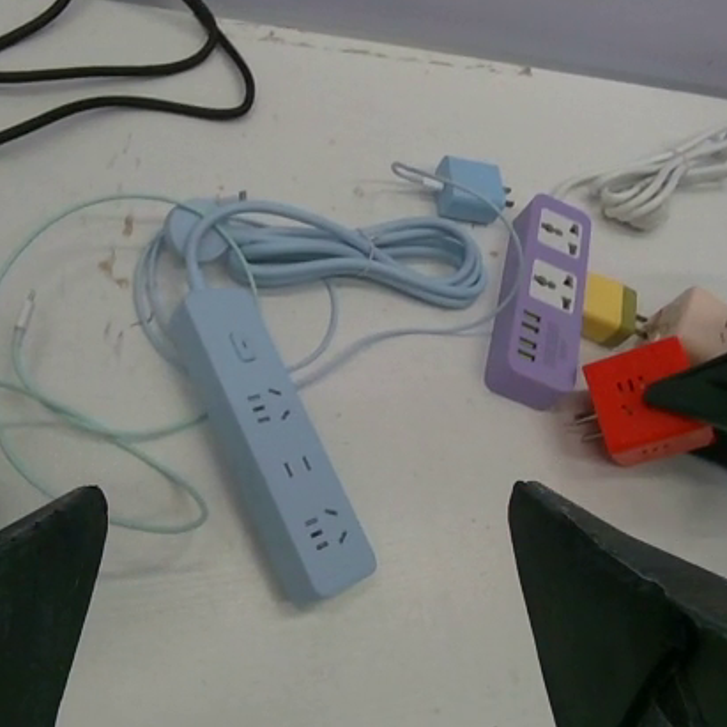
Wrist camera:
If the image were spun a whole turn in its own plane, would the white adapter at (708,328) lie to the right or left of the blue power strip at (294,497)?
right
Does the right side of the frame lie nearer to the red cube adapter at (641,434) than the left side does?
yes
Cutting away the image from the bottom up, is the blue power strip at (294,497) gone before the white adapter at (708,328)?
yes
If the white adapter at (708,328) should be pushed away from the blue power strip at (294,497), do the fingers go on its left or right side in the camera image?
left
